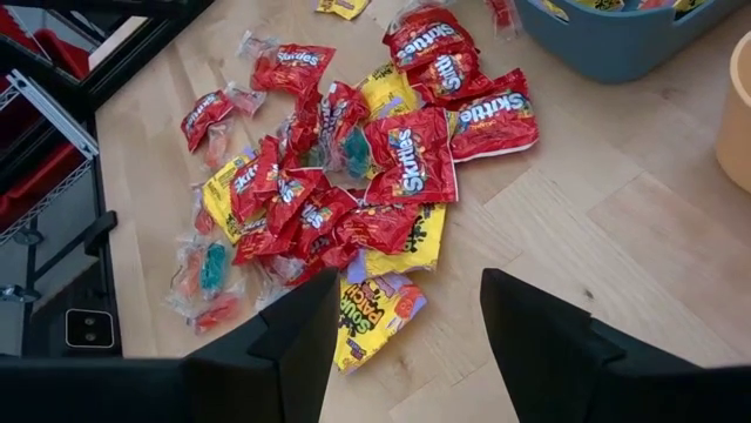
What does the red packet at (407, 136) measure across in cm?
6.4 centimetres

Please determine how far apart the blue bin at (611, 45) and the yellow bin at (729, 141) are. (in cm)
8.6 centimetres

